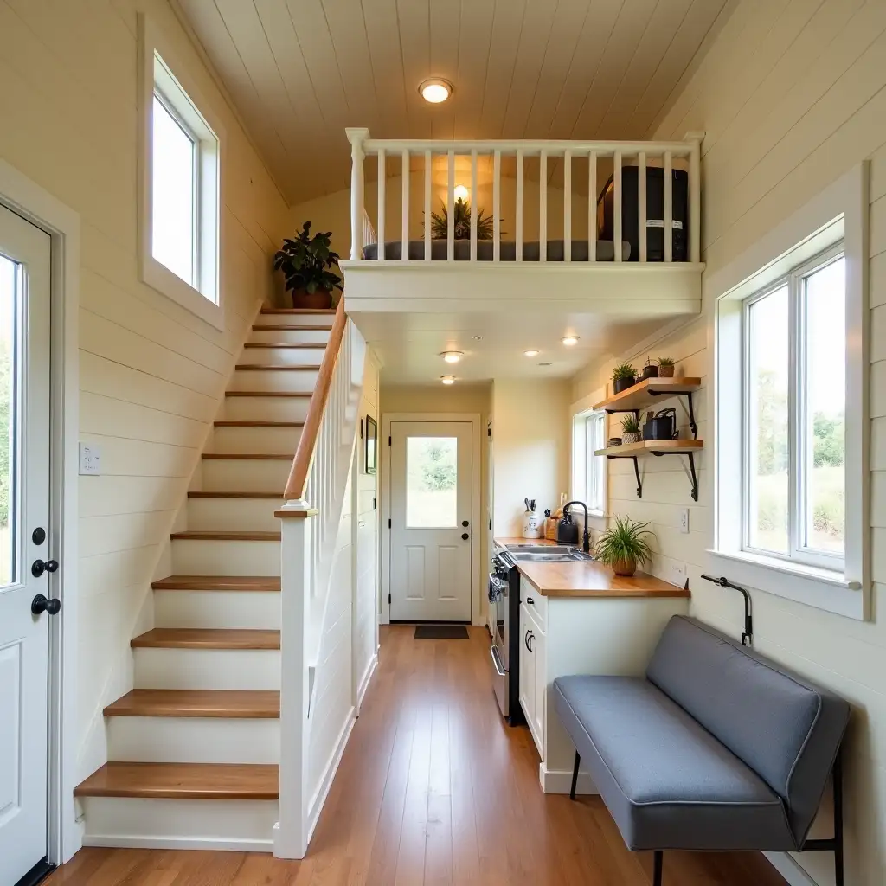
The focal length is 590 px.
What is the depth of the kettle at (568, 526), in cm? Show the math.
Opposite edges: (567, 511), (567, 544)
Real size ≈ 25.3 cm
Apparent size = 544 − 511 = 33 px
Distance from the camera = focal length × real size ÷ apparent size = 590 × 25.3 ÷ 33 = 452.3 cm
